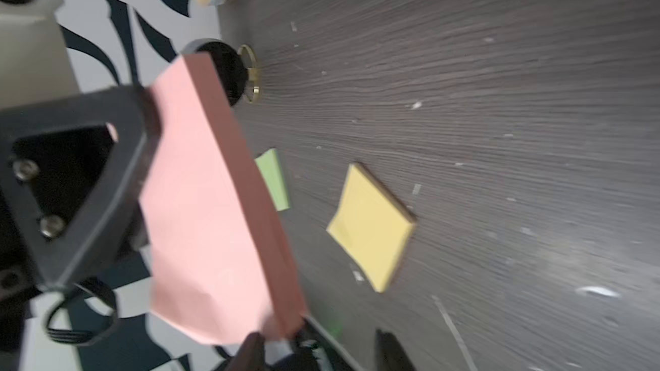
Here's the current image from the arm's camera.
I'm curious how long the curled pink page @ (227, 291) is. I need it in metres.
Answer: 0.078 m
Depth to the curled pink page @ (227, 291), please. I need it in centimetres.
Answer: 9.9 cm
